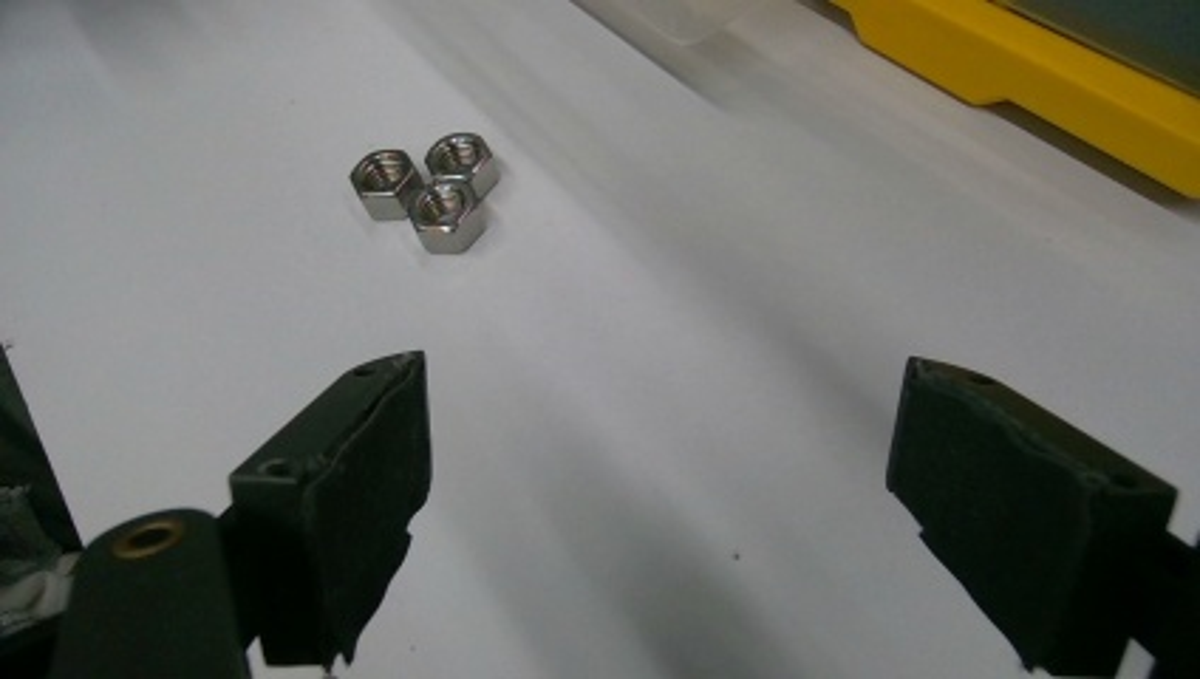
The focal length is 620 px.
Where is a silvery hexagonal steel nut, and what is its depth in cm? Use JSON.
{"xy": [448, 219], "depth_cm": 19.8}
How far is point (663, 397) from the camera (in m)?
0.17
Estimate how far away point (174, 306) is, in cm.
20.1
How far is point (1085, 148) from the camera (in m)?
0.20
